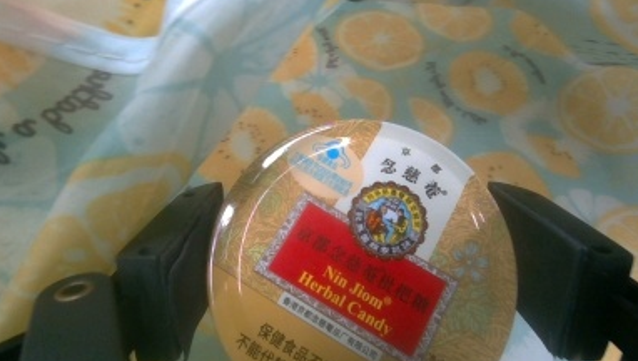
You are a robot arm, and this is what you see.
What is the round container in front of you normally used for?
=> Holding herbal candy
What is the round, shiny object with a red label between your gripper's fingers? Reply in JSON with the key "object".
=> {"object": "tin of herbal candy"}
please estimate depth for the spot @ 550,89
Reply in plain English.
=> Around 20.0 cm.
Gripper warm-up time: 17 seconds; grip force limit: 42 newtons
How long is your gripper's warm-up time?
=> The gripper's warm-up time is 17 seconds.
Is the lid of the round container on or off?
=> The lid appears to be on.
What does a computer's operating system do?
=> It manages the computer's hardware and lets other programs run on it.
